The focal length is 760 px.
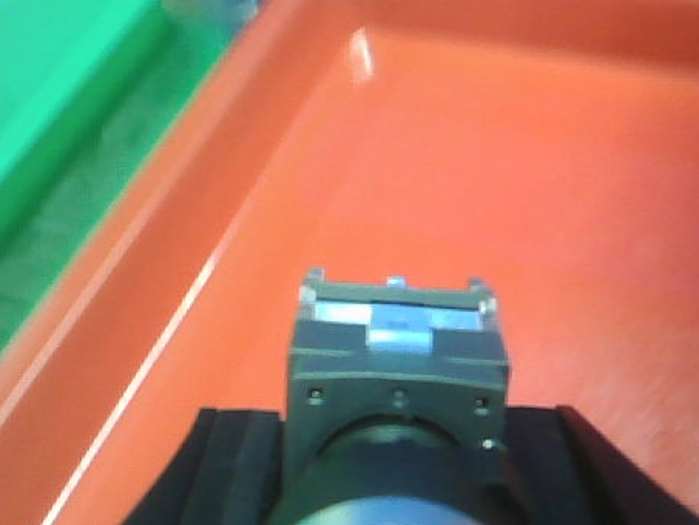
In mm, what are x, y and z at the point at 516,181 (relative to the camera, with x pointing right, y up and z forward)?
(58, 28, 262)

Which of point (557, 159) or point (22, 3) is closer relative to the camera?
point (557, 159)

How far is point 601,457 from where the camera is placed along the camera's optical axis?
0.099 m

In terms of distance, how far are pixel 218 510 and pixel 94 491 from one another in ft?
0.507

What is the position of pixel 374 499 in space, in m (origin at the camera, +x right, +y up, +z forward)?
(0.003, -0.025, 0.080)

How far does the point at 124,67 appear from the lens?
0.325 metres

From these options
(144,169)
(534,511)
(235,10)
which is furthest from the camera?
(235,10)

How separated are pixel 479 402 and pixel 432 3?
0.234 meters

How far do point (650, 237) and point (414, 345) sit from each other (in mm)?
163

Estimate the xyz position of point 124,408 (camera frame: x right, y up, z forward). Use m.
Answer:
(-0.070, -0.046, 0.243)

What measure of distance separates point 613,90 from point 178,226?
16.2 centimetres

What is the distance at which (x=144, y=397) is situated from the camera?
24.3cm

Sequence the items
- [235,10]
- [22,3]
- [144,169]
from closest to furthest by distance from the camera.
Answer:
[144,169], [235,10], [22,3]

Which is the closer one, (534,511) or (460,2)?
(534,511)

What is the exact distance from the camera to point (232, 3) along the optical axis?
1.180 ft

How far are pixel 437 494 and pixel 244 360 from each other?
167mm

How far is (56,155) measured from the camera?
11.80 inches

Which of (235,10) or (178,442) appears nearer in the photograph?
(178,442)

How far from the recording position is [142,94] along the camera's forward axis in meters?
0.332

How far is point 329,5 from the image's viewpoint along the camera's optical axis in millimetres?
306

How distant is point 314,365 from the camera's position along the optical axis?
98 millimetres

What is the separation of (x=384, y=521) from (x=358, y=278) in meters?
0.179

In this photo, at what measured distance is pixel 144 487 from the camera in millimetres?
226
